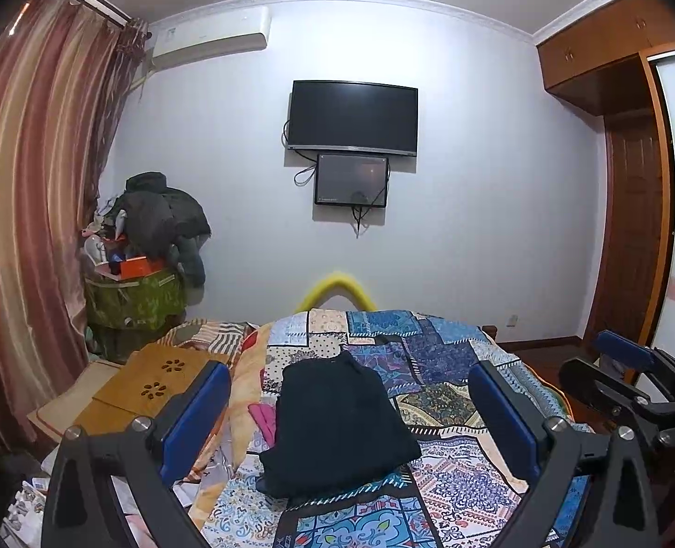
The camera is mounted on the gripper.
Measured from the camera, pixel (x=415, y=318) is 39.6 in away.
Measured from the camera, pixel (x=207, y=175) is 60.9 in away.
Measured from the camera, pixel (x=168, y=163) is 59.7 in away.
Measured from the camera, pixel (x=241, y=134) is 58.7 in away.
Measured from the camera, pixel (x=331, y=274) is 67.0 in away.
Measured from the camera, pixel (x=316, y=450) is 15.5 in away.
